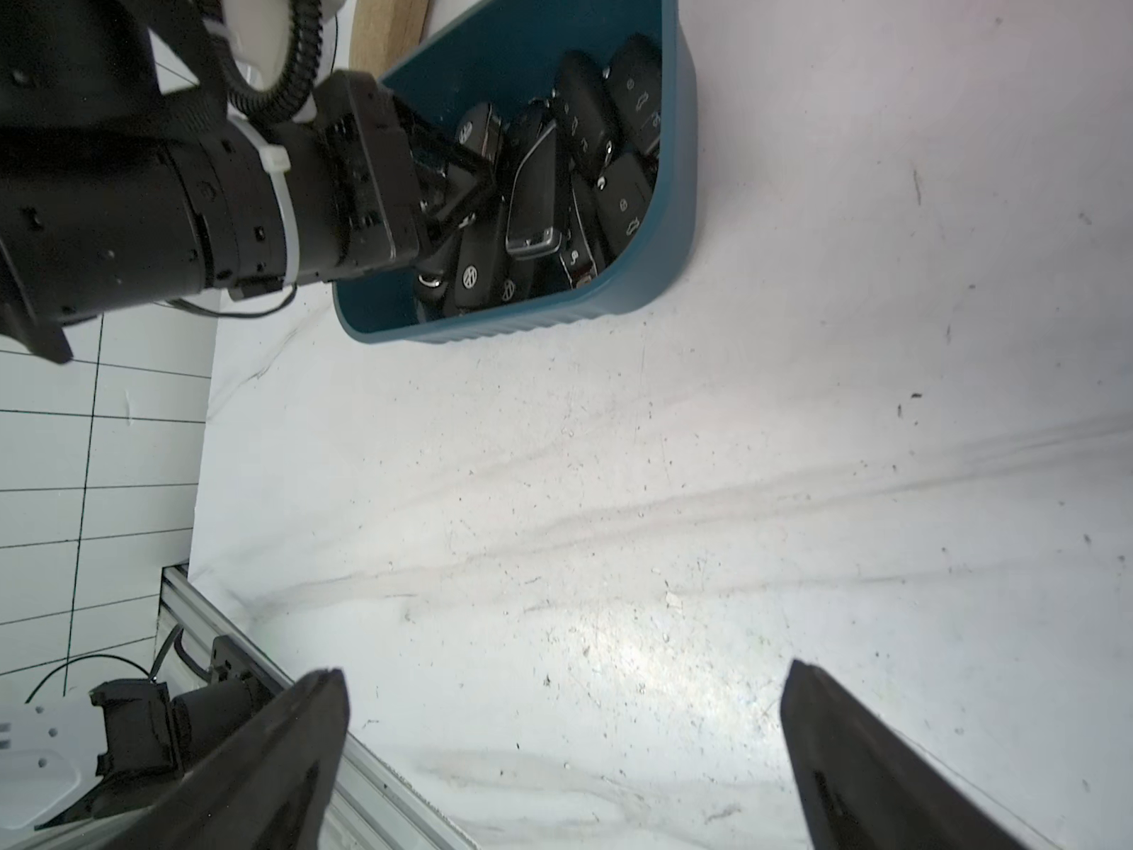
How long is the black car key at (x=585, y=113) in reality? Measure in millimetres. 65 mm
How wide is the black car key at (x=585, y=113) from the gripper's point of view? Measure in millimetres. 32 mm
